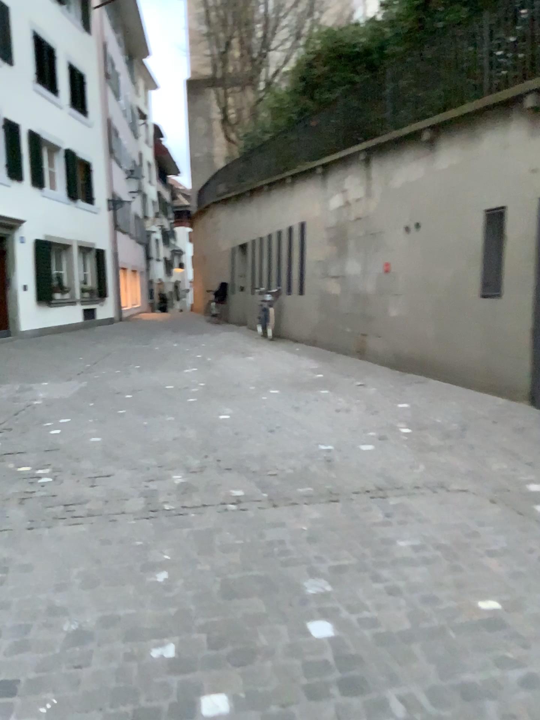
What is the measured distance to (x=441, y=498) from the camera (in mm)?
3553

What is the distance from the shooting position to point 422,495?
3.62 m

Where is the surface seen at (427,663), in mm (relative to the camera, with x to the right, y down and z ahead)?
(542, 1065, 2031)

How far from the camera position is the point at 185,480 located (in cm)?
414

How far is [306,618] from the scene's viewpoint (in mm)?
2330

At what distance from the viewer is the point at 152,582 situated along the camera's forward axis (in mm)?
2705

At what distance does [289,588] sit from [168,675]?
69cm

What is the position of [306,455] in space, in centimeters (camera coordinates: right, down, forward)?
(29, 80, 460)

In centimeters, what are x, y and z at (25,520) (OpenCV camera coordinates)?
(-147, 101, 358)

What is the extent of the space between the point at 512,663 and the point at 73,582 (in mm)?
1886

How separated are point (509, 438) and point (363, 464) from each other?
134cm

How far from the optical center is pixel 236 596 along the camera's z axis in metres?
2.53

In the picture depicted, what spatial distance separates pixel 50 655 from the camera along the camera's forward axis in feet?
7.20

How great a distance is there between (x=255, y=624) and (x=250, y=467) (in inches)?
82.1

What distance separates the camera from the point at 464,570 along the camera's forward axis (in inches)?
104

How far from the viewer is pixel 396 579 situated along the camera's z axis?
2.60m

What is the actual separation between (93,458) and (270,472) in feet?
5.06
